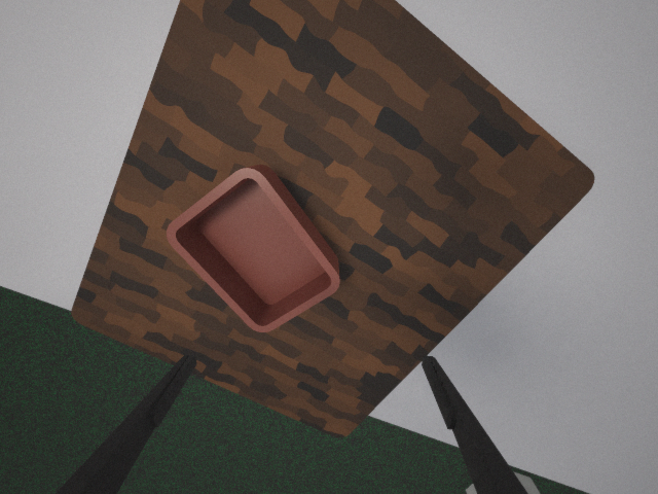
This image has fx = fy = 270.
point (139, 468) vs point (555, 292) depth delta = 1.390 metres
depth reading for point (72, 99) = 0.224 metres
the tray @ (256, 249) or point (317, 32) farther away = the tray @ (256, 249)
lens-to-point (171, 344) distance = 0.312 metres
